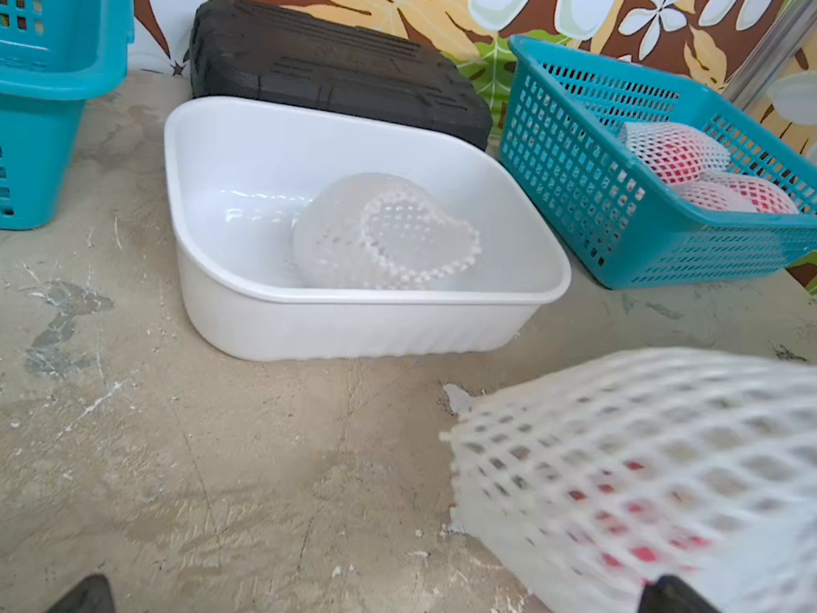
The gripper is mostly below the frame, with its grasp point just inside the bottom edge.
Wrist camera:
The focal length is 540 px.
To grasp the white rectangular plastic tub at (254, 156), the jaws have to slide left.
The side of the gripper that the black case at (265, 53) is on is the left.
Projected onto the approach axis, the distance from the fingertips to the white rectangular plastic tub comes to 0.30 metres.
The approach depth from the fingertips to the black case is about 0.36 metres.
In this camera frame, the fingers aim at the black case once they move up.
